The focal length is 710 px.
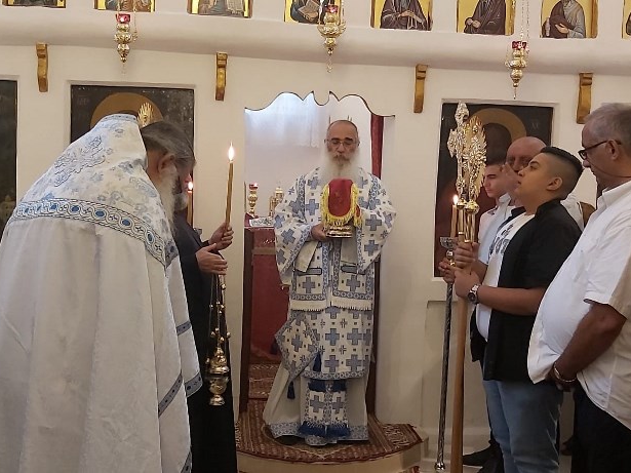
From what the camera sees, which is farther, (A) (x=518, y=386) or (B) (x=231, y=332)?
(B) (x=231, y=332)

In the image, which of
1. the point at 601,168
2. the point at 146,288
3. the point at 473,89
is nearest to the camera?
the point at 146,288

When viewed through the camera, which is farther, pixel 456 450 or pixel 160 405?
pixel 456 450

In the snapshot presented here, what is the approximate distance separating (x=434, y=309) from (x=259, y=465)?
62.0 inches

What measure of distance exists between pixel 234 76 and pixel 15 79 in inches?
55.0

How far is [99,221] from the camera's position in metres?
1.91

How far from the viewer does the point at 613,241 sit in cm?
243

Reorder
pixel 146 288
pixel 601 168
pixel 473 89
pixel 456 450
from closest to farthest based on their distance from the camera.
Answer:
pixel 146 288
pixel 601 168
pixel 456 450
pixel 473 89

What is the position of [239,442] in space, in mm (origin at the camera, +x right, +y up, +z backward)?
(-468, -1271, -4370)

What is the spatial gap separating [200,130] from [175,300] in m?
2.51

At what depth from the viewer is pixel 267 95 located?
4.64 metres

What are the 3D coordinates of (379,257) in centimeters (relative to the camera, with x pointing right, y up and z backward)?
(44, -14, -499)

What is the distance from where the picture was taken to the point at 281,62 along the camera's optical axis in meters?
4.65

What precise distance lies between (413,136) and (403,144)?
0.08 meters

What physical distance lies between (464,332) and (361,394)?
0.93 metres

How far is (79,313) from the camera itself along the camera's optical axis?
1945 mm

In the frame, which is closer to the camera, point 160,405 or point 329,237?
point 160,405

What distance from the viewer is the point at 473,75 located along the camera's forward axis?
15.7 feet

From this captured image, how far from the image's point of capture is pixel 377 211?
442 centimetres

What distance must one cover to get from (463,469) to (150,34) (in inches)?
132

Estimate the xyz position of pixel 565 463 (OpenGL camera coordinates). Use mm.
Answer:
(1586, -1438, -4562)

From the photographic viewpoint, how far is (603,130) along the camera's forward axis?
2.58 meters

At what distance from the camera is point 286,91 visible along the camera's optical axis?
4.70 metres
